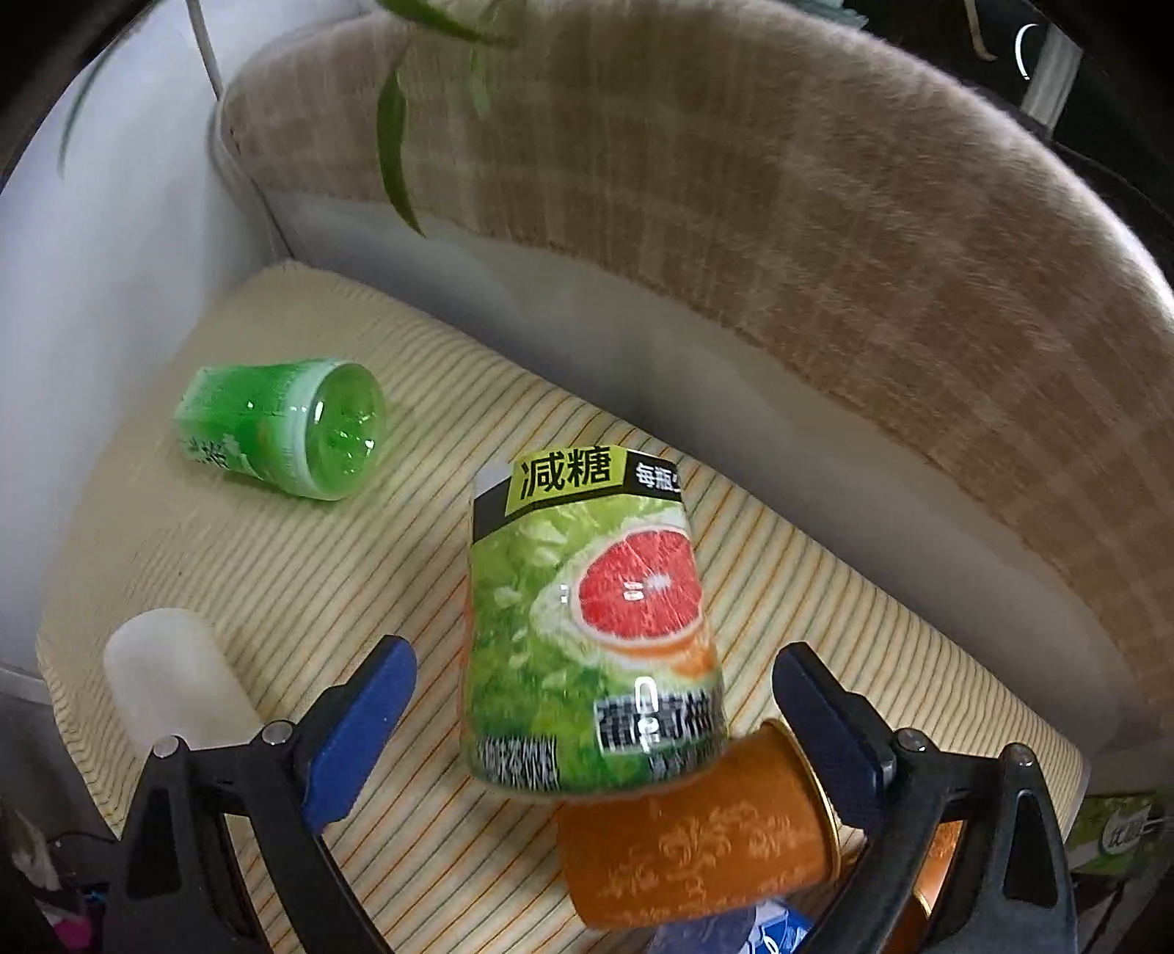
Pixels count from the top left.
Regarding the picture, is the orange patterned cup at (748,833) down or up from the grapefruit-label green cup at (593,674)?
Down.
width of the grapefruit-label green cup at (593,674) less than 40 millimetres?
No.
